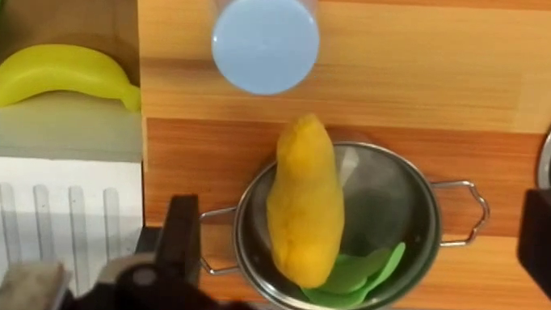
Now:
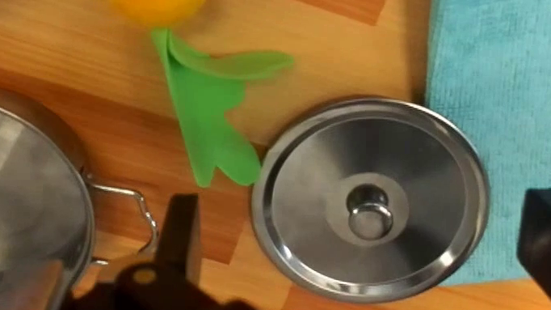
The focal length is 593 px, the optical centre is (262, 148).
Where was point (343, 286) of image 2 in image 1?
out of view
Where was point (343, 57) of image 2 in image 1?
out of view
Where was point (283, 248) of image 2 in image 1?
out of view
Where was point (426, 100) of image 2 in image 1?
out of view
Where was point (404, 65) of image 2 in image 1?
out of view
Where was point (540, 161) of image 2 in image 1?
out of view
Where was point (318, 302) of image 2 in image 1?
out of view
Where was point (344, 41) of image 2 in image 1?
out of view
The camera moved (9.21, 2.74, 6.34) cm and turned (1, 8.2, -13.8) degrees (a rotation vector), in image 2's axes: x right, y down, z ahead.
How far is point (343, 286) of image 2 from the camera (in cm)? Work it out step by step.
Match in image 1: out of view, so can't triangulate
Estimated depth ~ 25.8 cm
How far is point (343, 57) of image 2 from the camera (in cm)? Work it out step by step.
Match in image 1: out of view, so can't triangulate
Estimated depth ~ 23.3 cm
